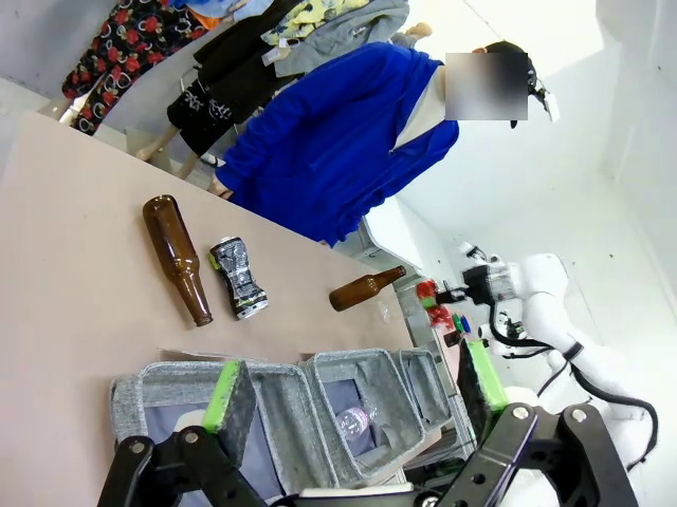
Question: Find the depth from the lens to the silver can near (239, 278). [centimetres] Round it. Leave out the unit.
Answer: 60

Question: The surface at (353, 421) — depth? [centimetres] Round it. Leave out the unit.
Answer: 71

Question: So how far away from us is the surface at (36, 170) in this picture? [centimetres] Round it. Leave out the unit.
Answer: 37

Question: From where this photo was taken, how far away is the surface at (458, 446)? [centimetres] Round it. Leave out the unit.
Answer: 184

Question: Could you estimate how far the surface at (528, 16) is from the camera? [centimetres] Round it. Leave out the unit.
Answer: 147

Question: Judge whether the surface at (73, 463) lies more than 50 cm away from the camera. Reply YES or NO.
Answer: NO

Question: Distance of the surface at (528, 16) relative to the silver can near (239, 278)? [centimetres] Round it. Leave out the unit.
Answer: 187

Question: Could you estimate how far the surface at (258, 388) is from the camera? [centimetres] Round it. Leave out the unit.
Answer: 56

